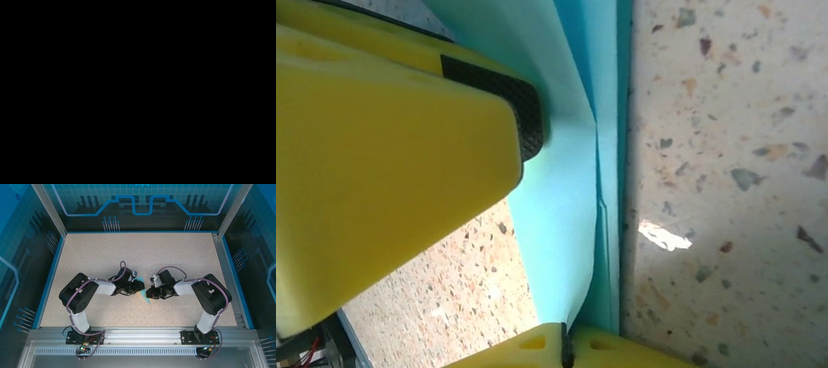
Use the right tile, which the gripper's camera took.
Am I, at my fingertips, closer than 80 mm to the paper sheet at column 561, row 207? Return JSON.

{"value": true}

